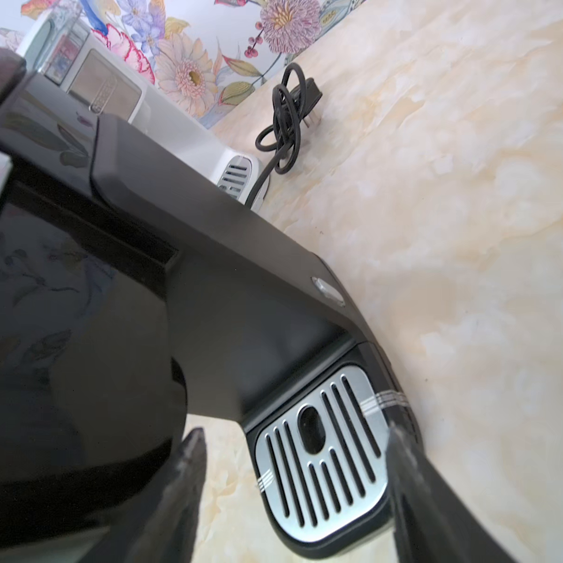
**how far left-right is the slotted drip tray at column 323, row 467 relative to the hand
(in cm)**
right 1.6 cm

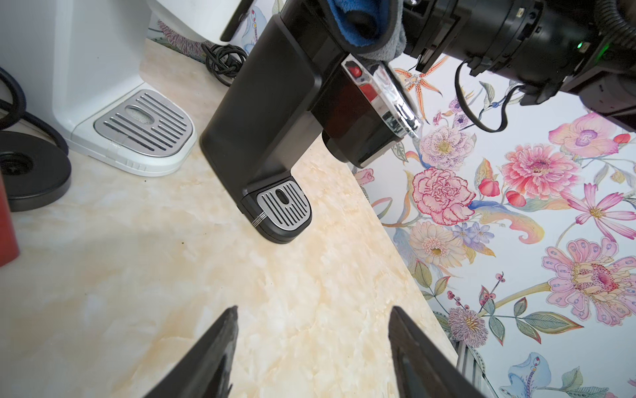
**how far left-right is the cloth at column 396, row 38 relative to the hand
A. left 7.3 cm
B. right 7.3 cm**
B

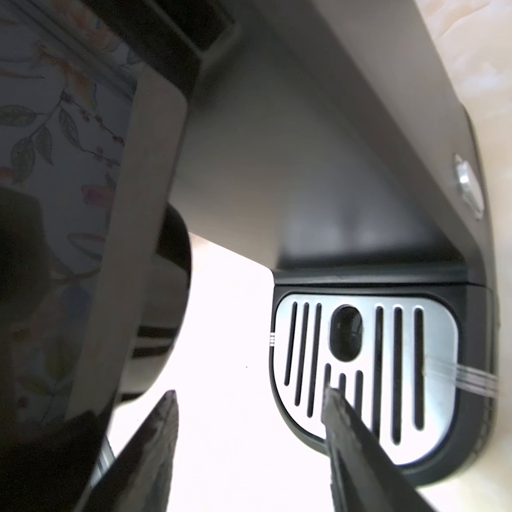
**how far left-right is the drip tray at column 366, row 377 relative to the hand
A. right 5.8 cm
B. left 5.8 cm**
A

